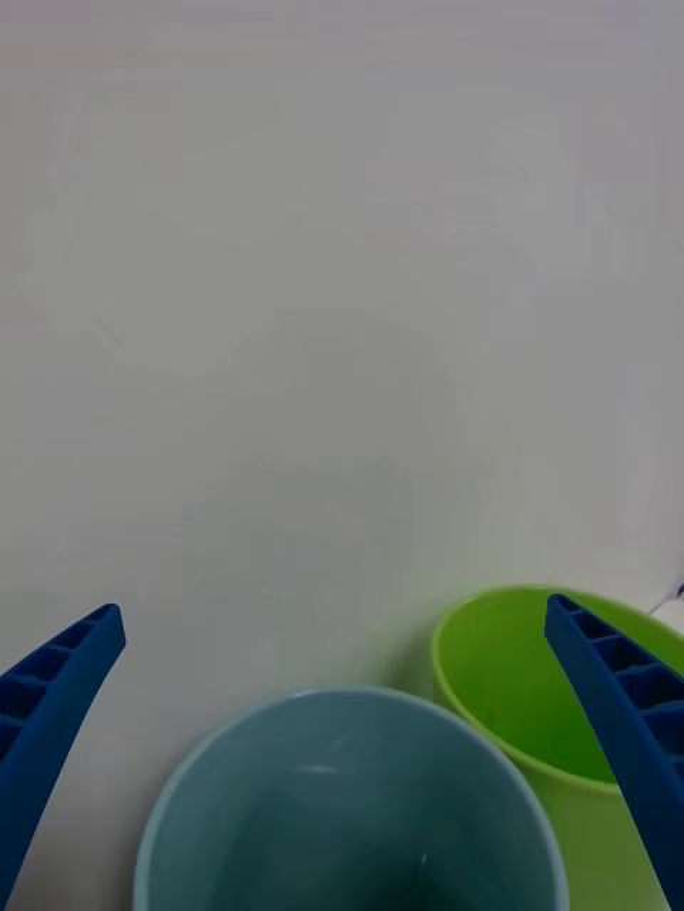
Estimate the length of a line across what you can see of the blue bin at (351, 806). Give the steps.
Physical size ~ 16.4 cm
Edges: (158, 799), (536, 799)
Apparent size = 536 - 158 = 378 px
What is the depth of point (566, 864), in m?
0.271
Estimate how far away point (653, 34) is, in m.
0.363
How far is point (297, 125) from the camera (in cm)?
23.0
